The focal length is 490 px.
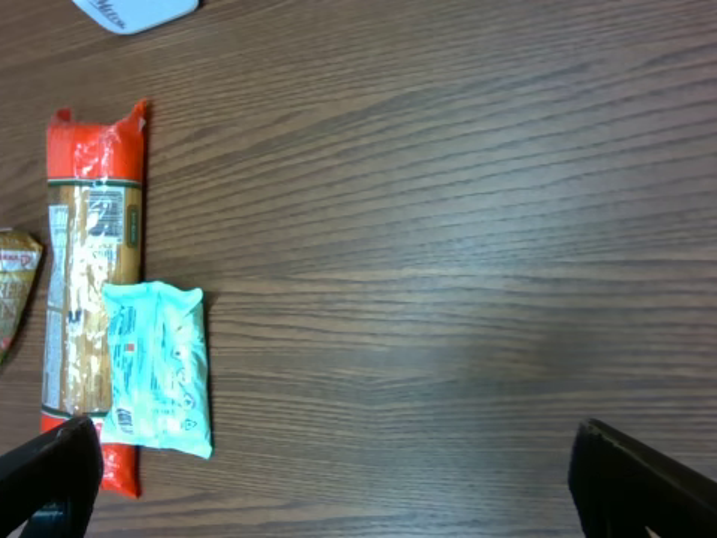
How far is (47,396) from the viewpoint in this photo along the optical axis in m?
0.370

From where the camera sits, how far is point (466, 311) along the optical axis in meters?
0.320

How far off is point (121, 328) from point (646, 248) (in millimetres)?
353

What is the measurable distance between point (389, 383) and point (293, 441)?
0.280 ft

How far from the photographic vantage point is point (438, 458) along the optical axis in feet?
1.063

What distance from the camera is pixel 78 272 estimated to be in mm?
357

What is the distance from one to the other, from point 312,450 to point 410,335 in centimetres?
11.1

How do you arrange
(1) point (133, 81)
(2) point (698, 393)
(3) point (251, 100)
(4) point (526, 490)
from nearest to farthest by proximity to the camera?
(2) point (698, 393) → (4) point (526, 490) → (3) point (251, 100) → (1) point (133, 81)

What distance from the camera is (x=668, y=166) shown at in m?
0.290

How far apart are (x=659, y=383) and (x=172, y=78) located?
1.329 ft

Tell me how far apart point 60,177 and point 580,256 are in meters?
0.377

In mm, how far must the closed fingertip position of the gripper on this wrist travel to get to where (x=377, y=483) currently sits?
266

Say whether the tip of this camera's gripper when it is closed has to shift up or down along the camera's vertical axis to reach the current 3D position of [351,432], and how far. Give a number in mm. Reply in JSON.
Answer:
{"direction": "down", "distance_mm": 80}

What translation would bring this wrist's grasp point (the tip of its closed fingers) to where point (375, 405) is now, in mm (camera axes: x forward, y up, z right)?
(241, -60, 17)

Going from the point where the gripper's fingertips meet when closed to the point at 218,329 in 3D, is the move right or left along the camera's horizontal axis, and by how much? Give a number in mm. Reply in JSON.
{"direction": "left", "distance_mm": 103}

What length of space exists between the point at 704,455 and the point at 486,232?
176mm

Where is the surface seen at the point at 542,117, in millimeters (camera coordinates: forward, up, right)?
(308, 95, 115)

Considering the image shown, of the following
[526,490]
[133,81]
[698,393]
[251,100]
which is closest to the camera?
[698,393]

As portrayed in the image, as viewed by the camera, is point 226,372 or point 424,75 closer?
point 424,75

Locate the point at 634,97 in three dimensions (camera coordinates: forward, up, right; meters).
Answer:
(0.295, 0.102, 0.164)

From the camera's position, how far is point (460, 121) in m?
0.322

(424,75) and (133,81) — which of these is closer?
(424,75)

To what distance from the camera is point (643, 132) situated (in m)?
0.294

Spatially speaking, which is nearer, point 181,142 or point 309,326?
point 309,326

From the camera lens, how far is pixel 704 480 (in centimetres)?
7.1

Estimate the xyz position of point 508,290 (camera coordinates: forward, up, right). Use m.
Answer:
(0.313, -0.014, 0.095)

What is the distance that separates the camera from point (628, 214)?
0.295 metres
